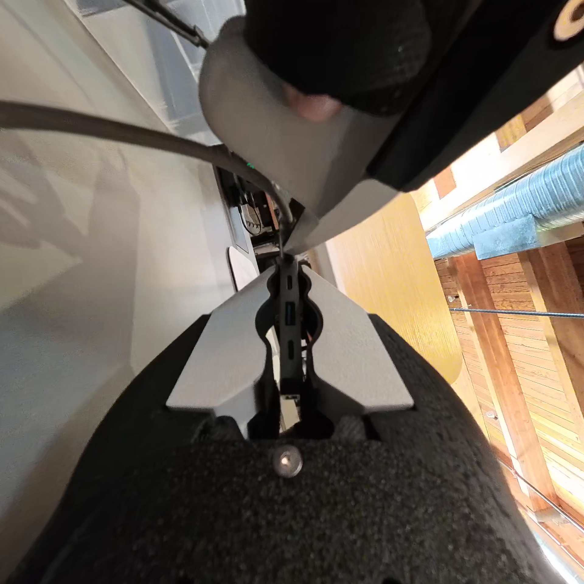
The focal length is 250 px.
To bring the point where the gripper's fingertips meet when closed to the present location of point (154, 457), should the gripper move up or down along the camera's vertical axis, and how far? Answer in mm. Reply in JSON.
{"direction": "down", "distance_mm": 51}

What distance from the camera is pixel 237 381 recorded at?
0.069 meters

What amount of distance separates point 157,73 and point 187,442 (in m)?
0.260

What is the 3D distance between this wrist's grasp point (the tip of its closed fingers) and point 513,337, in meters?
4.739

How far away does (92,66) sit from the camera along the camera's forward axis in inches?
6.05

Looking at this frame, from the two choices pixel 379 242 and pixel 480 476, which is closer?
pixel 480 476

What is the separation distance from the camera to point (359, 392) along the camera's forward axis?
67mm

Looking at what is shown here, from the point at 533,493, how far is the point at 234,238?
5.713 meters

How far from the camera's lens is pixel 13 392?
0.238 feet

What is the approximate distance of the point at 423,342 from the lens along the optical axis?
37.0 cm

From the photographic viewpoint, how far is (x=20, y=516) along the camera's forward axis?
67mm

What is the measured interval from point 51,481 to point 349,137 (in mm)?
133

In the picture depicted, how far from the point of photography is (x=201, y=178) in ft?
1.054

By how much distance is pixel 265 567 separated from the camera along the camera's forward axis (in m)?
0.038

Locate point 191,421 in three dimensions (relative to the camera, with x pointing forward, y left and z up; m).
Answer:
(0.060, 0.025, -0.032)

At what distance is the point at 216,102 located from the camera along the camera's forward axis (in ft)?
0.195

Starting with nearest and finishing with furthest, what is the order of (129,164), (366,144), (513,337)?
(366,144) < (129,164) < (513,337)

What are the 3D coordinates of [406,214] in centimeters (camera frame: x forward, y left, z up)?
(40.9, -19.2, 12.9)

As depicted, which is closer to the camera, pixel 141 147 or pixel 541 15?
pixel 541 15

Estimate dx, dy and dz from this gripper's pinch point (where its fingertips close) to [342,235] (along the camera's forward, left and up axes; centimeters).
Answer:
(19.1, -7.2, 6.4)

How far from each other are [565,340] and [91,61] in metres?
3.787

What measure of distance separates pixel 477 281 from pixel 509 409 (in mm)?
1971

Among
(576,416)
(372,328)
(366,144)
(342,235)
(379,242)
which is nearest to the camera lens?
(366,144)

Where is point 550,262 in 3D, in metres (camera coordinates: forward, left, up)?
(2.533, -2.678, 0.304)

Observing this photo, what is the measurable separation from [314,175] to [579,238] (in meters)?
3.657

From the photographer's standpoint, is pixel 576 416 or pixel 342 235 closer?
pixel 342 235

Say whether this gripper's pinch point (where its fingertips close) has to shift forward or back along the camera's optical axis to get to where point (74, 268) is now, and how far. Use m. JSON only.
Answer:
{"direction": "back", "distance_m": 0.049}
